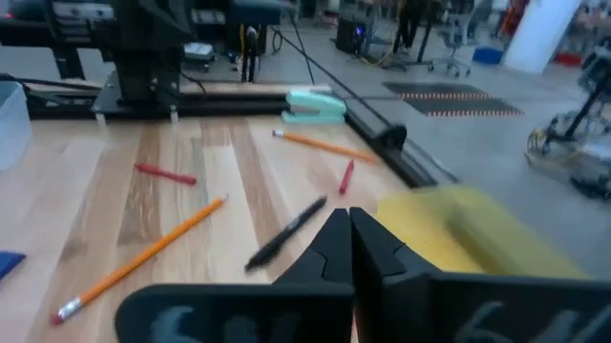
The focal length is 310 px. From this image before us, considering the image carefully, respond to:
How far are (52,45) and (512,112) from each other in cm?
395.8

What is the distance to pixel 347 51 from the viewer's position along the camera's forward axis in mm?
4557

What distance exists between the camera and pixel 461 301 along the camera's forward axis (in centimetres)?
3.7

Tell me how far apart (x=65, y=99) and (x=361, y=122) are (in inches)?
19.17

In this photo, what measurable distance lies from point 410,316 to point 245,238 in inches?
11.38

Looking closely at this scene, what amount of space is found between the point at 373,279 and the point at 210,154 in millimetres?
414

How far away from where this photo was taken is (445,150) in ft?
8.208

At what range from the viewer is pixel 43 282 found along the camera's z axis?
254 mm

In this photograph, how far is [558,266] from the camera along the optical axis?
260mm

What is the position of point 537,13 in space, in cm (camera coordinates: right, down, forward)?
(319.9, -224.7, 430.6)

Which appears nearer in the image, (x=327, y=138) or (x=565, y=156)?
(x=327, y=138)

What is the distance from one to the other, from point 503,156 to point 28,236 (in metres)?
2.913

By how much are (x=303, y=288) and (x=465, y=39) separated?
191.04 inches

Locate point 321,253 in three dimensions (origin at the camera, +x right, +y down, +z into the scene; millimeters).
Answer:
(2, 18, 70)

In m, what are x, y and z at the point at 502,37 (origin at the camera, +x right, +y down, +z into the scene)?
(2.971, -2.101, 4.738)

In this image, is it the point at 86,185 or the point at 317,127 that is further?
the point at 317,127

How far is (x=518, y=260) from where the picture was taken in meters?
0.291

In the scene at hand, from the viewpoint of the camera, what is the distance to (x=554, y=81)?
191.16 inches

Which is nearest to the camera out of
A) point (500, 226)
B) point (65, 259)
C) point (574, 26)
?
point (65, 259)

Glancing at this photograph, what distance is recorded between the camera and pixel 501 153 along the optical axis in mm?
2555

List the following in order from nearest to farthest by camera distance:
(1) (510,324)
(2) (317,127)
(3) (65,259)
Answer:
(1) (510,324) < (3) (65,259) < (2) (317,127)

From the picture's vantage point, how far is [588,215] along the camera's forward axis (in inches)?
77.19

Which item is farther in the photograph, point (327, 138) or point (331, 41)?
point (331, 41)
